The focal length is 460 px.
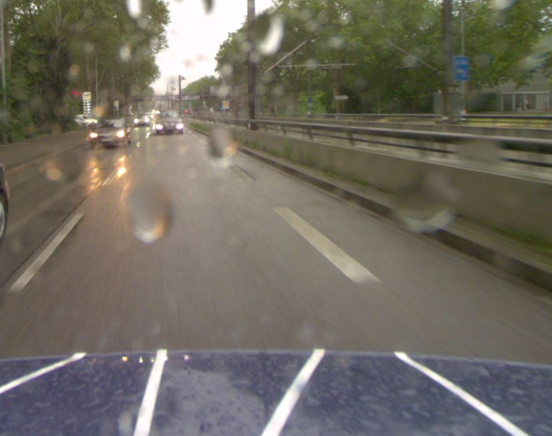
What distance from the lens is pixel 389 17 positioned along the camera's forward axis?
60.7 metres

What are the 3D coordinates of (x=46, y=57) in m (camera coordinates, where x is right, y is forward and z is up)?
(-16.00, 28.66, 10.88)

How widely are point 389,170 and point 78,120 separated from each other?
39914mm

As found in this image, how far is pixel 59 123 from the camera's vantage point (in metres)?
33.2

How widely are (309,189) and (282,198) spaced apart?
1.26 m

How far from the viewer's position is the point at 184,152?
57.4 ft

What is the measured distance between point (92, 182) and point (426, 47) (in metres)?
70.6

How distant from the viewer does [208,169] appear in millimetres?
12569

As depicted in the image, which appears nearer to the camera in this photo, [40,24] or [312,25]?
[40,24]

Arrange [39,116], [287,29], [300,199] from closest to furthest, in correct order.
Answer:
[300,199], [39,116], [287,29]

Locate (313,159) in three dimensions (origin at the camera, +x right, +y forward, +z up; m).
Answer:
(0.79, 11.31, 1.38)

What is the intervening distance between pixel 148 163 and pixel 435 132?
1230 centimetres

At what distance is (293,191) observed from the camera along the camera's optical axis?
957cm

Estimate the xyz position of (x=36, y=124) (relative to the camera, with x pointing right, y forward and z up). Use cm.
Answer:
(-1718, 3017, 635)

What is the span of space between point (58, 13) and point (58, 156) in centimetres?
2498

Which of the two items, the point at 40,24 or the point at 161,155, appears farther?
the point at 40,24

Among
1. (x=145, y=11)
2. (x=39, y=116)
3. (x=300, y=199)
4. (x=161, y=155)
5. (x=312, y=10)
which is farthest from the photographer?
(x=312, y=10)

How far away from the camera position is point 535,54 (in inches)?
1932

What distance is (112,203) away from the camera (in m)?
8.28

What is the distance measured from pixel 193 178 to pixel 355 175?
396cm

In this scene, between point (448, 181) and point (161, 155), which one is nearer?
point (448, 181)

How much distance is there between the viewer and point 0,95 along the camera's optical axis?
20553mm

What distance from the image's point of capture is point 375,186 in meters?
8.42
